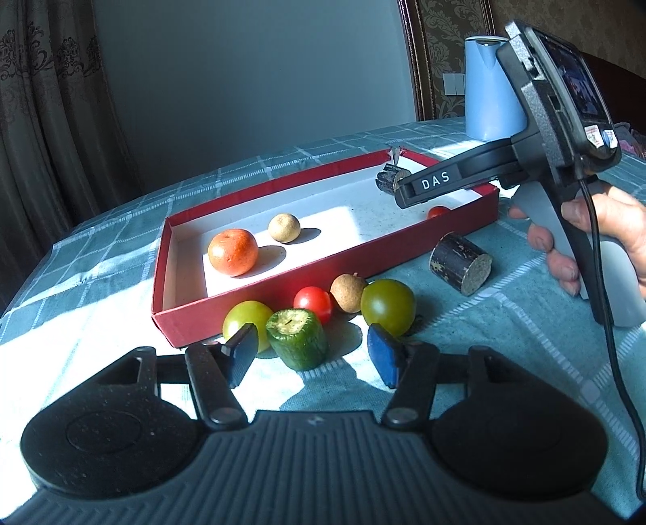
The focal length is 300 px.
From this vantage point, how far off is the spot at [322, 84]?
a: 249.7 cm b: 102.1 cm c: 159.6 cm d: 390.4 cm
b

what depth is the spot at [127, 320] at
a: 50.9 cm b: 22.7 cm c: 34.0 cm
b

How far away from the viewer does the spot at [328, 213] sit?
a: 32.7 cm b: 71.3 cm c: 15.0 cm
a

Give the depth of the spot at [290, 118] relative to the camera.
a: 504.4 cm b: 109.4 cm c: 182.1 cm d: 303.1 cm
b

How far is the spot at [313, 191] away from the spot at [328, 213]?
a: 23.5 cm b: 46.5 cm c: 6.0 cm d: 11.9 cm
c

